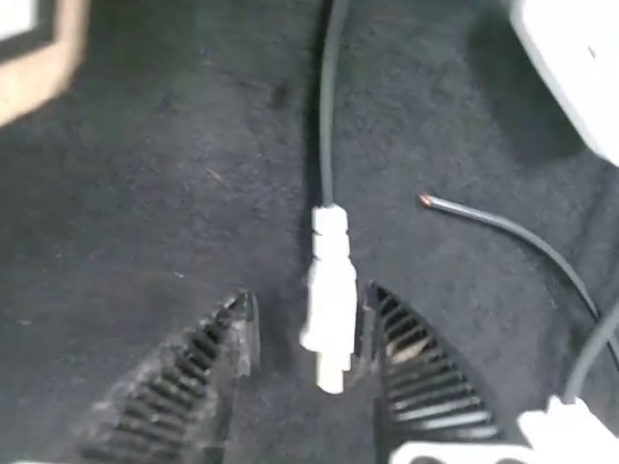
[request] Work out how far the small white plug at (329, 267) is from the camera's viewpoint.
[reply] ~15.0 centimetres
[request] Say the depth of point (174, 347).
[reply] ~10.5 centimetres
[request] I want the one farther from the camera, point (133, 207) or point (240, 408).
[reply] point (240, 408)
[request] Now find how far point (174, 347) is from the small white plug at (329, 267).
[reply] ~5.8 centimetres
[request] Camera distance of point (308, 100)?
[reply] ~14.0 centimetres
